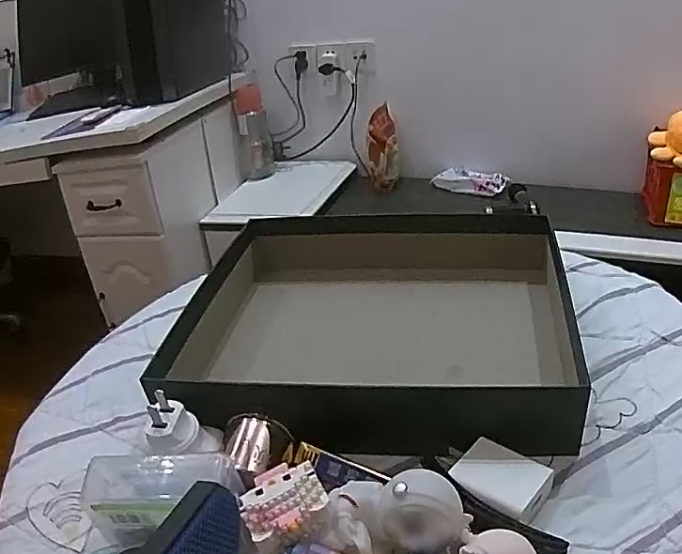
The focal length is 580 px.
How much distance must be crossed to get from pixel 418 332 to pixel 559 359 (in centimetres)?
11.3

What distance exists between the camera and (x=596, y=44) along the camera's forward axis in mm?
1271

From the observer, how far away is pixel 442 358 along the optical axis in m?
0.422

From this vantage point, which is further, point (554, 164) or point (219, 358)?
point (554, 164)

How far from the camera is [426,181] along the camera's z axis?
157.2 cm

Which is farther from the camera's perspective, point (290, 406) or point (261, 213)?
point (261, 213)

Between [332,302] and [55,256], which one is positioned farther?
[55,256]

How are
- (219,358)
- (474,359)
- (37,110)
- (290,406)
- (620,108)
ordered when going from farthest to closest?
(37,110), (620,108), (219,358), (474,359), (290,406)

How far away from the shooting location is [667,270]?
1120 mm

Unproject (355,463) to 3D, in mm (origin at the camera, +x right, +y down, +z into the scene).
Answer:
(6, 106, 321)

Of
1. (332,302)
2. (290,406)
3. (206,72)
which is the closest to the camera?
(290,406)

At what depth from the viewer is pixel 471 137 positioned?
1502 millimetres

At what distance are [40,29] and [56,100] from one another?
24.6cm

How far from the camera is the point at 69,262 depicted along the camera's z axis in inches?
89.35

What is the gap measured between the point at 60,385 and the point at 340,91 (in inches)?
49.96

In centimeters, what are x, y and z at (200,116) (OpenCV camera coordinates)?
(-36.9, -40.4, 141.4)

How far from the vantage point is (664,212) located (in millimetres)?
1205

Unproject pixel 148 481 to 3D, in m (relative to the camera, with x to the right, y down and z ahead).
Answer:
(-0.104, 0.101, 0.278)

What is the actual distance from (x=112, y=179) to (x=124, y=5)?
1.432 feet

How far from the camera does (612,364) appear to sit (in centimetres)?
38.4

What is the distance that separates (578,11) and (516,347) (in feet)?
3.867

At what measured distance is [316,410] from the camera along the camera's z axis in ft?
1.116

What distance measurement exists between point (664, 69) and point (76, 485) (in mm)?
1482
